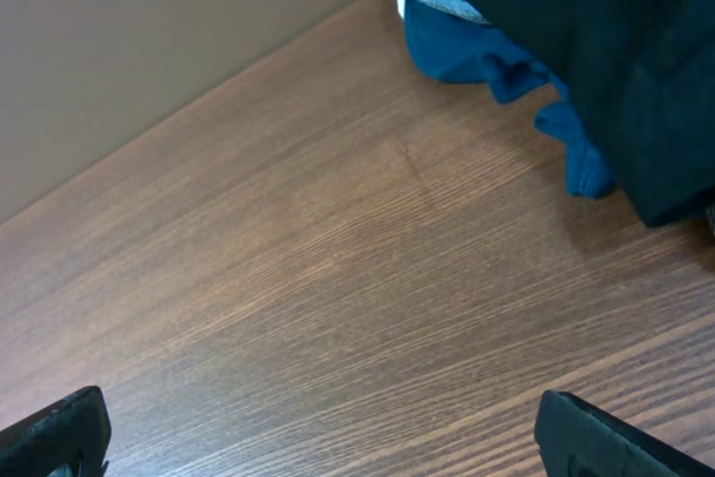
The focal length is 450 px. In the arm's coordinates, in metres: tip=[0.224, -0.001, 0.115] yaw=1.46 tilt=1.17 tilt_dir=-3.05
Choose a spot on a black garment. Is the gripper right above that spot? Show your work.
Black garment: at (664, 62)
Where the gripper would land: below the image
Gap right in the image ≈ 0.128 m
Gap up in the image ≈ 0.149 m
Image right, in the arm's axes = (cos(yaw), sin(yaw)) = (cos(1.46), sin(1.46)) = (0.111, 0.994)
Image up, in the arm's axes = (-sin(yaw), cos(yaw)) = (-0.994, 0.111)
Move = gap right × image right + gap up × image up = 0.128 × (0.111, 0.994) + 0.149 × (-0.994, 0.111) = (-0.134, 0.144) m
Target = tip + move = (0.224, -0.001) + (-0.134, 0.144) = (0.090, 0.143) m
Distance to move = √((-0.134)² + 0.144²) = 0.197 m
Lined up (within 0.02 m)? 0.197 ≥ 0.02, so no
